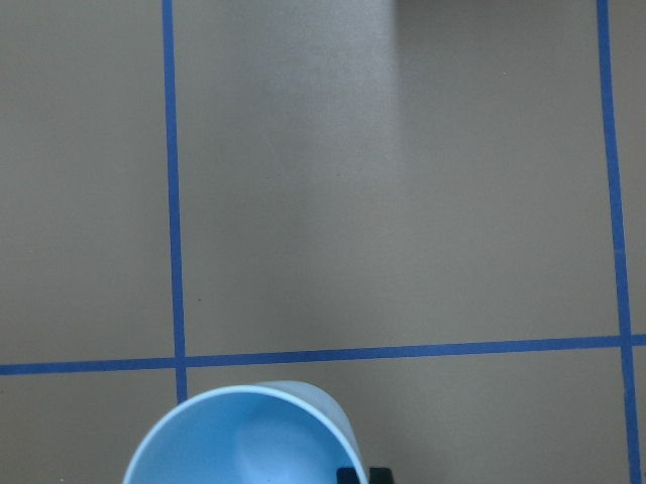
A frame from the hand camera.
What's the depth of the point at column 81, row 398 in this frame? 0.435 metres.
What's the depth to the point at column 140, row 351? Close to 0.433 metres.
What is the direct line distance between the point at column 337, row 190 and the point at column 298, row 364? Looks like 0.164 metres.
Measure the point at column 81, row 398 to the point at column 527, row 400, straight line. Best guess: 0.409 metres.
